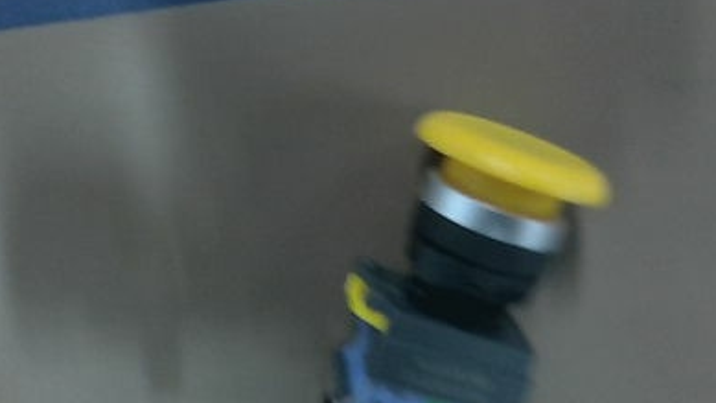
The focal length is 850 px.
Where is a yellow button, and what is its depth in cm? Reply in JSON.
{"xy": [505, 166], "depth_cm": 16.2}
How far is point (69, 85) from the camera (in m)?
0.181
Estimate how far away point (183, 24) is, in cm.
18.1
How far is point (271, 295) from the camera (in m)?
0.195
